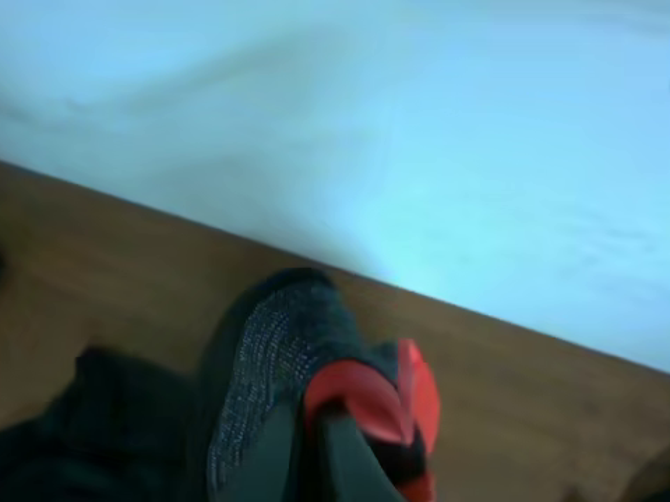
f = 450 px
Prompt: How far does pixel (x=272, y=162) sit from the point near (x=423, y=140)? A rough figure will do. Use a full sentence.
Response: Measured point to point, the point near (x=423, y=140) and pixel (x=272, y=162) are 160 millimeters apart.

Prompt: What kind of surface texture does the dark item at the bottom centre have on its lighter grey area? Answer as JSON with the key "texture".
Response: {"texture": "speckled, fabric-like"}

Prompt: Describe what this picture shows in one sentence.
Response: A blurry view shows a dark, fabric-like item with a speckled grey patch next to a red gripper part, with a brown surface around it and a large pale blue-white area above.

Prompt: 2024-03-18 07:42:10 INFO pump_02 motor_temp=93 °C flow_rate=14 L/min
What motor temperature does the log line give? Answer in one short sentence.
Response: The log line gives a motor temperature of 93 °C.

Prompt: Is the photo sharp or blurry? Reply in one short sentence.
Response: The photo is blurry overall, with soft edges.

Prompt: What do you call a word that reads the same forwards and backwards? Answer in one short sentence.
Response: A word that reads the same forwards and backwards is called a palindrome.

